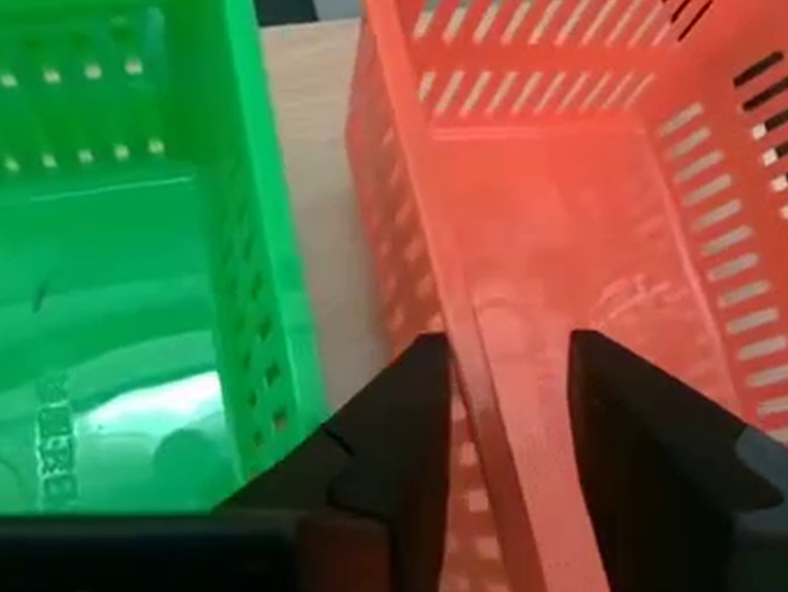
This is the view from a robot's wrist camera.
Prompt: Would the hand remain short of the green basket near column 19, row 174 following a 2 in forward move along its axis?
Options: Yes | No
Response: Yes

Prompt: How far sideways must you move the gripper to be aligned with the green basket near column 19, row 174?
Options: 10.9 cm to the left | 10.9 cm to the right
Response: 10.9 cm to the left

